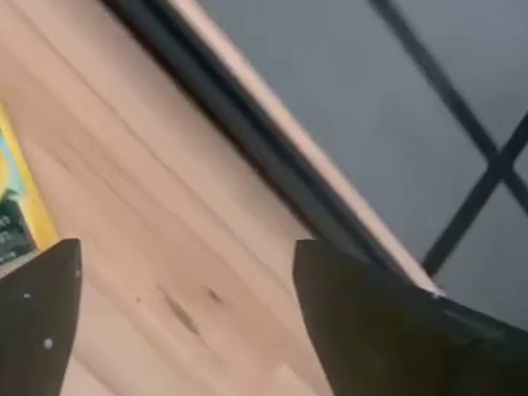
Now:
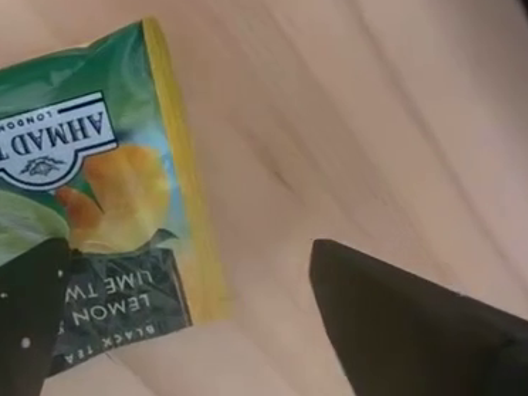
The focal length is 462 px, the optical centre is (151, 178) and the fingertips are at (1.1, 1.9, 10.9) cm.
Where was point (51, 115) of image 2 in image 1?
out of view
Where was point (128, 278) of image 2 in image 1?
out of view
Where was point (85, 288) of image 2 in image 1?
out of view
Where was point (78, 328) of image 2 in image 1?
out of view
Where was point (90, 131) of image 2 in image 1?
out of view
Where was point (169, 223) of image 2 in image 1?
[11, 184]
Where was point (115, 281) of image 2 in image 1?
out of view
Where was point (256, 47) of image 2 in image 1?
[39, 100]
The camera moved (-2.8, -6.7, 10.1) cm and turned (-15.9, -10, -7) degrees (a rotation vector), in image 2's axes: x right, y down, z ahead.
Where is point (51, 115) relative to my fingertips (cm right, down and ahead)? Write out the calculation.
Same point in image 1: out of view, so can't triangulate
Estimated depth ≈ 9.4 cm
Right of the camera = (x − centre x) × depth ÷ focal length = (51 − 151) × 9.4 ÷ 462 = -2.0 cm
Down from the camera = (y − centre y) × depth ÷ focal length = (115 − 178) × 9.4 ÷ 462 = -1.3 cm
Offset = (right, down, depth) − fingertips = (-2.0, -1.3, 9.4) − (1.1, 1.9, 10.9) = (-3.1, -3.2, -1.5) cm
Would closing now pinch that exact spot? no
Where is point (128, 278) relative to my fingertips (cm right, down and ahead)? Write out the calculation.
Same point in image 1: out of view, so can't triangulate
Estimated depth ≈ 10.5 cm
Right of the camera = (x − centre x) × depth ÷ focal length = (128 − 151) × 10.5 ÷ 462 = -0.5 cm
Down from the camera = (y − centre y) × depth ÷ focal length = (278 − 178) × 10.5 ÷ 462 = 2.3 cm
Offset = (right, down, depth) − fingertips = (-0.5, 2.3, 10.5) − (1.1, 1.9, 10.9) = (-1.6, 0.4, -0.4) cm
Would closing now pinch that exact spot? yes
